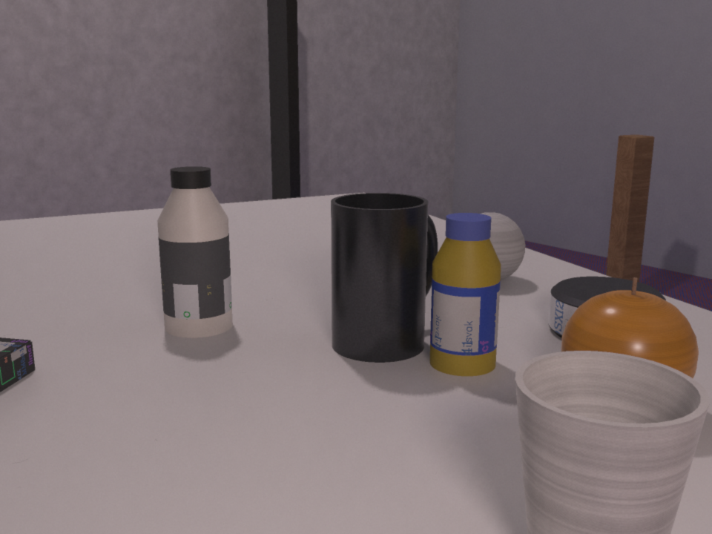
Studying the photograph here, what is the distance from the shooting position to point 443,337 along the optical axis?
0.510 m

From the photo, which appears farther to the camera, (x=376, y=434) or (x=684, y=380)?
(x=376, y=434)

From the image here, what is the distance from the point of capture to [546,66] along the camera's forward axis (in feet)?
13.381

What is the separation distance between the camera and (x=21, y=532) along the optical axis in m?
0.341

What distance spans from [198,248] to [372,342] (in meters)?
0.149

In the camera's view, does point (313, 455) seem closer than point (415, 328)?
Yes

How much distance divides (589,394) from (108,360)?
0.346 metres

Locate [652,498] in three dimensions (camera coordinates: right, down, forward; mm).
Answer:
(107, 84, 274)

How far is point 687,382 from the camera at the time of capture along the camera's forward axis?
0.299 metres

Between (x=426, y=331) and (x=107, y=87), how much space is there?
2858 millimetres

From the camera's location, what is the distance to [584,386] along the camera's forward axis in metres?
0.329

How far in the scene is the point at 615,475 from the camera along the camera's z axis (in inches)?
10.60

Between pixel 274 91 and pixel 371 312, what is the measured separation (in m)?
3.172

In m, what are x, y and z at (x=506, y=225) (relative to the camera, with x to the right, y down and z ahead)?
(0.140, -0.039, 0.701)

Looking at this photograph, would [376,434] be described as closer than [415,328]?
Yes

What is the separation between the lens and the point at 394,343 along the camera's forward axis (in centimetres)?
53.2

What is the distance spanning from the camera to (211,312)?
0.580 metres
